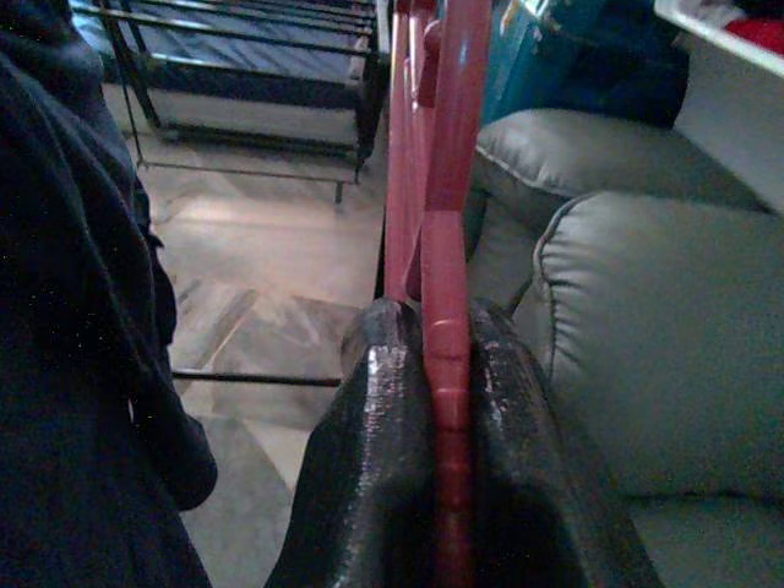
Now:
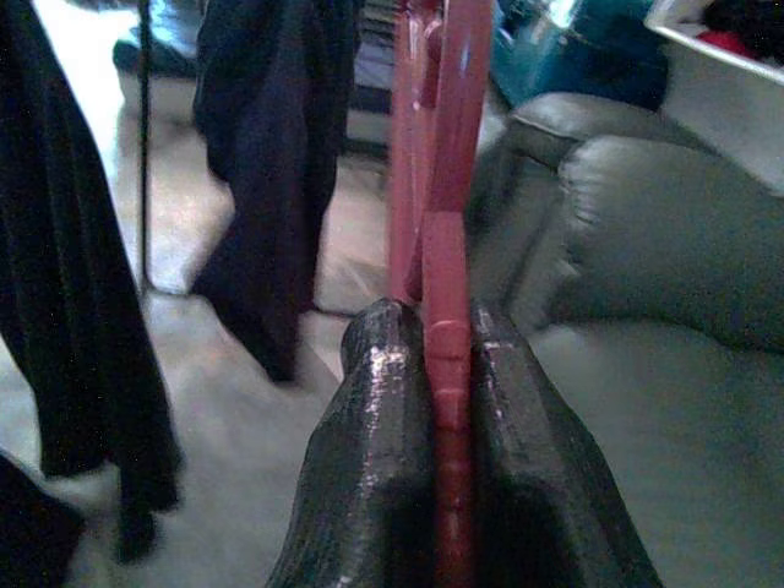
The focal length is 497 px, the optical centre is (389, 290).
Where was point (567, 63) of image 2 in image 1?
[544, 64]
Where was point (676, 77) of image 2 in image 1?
[700, 81]
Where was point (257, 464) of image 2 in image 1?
out of view
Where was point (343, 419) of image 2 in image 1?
on the gripper
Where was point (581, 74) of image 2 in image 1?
[564, 78]
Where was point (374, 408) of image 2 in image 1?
on the gripper
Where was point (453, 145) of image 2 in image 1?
on the gripper
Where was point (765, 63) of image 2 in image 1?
out of view
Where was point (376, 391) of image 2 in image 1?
on the gripper
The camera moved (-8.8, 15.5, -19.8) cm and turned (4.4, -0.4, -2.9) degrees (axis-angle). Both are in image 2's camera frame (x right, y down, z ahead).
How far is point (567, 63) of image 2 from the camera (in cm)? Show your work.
In image 1: (544, 64)
Lens distortion: small
With the camera's turn undone = (544, 64) rotated by (-4.4, 0.4, 2.9) degrees = (553, 116)
Disparity in y = 116 − 63 = 53 px
Pixels from centre = 116 − 290 = -174 px
Depth = (focal length × move down − pixels from centre × move ahead) / disparity = (497 × 15.5 − (-174) × (-19.8)) / 53 = (7703.5 − 3445.2) / 53 = 4258.3 / 53 = 80.3 cm
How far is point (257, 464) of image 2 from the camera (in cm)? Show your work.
In image 1: out of view, so can't triangulate
Depth ≈ 78.9 cm
